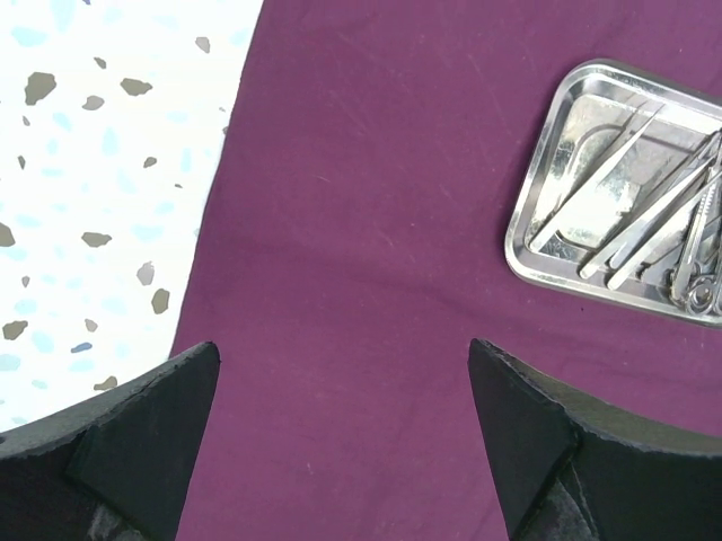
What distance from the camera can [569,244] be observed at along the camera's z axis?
0.34m

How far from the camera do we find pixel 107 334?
323 mm

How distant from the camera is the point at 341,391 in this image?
0.36 m

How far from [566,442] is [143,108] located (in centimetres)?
31.0

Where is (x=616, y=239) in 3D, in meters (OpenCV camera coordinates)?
(0.197, -0.028, 0.347)

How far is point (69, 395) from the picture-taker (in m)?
0.33

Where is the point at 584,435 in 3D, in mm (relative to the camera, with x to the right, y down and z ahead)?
(36, 27, 73)

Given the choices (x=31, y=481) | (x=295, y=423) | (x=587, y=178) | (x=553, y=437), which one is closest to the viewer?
(x=31, y=481)

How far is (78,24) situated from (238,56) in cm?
9.7

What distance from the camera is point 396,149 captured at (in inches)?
12.23

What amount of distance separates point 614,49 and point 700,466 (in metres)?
0.35

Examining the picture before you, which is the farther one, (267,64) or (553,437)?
(267,64)

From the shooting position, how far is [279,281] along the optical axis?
0.33 m

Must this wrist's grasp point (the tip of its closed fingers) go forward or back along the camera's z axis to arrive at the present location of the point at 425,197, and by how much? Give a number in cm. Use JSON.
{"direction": "forward", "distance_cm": 17.3}

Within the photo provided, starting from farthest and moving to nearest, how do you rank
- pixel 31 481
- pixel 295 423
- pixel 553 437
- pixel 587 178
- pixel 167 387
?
pixel 295 423, pixel 587 178, pixel 167 387, pixel 553 437, pixel 31 481

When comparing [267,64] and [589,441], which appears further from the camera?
[267,64]

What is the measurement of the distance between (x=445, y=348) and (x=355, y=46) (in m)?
0.23

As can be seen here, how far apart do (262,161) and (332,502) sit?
29.4 cm

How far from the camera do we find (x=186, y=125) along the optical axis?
0.957 ft

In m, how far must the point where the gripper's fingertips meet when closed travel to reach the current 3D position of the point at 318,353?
0.20

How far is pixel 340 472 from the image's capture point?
379mm

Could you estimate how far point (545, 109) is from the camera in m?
0.32

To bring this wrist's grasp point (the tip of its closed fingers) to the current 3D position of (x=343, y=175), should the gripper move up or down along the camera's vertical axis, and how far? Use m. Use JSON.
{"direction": "up", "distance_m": 0.094}

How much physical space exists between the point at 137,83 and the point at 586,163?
1.049 ft

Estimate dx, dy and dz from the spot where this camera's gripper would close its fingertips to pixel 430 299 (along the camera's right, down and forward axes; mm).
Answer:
(56, -5, 191)

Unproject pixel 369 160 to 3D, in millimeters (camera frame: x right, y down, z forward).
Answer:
(1, -80, 310)

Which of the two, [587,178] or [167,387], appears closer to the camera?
[167,387]
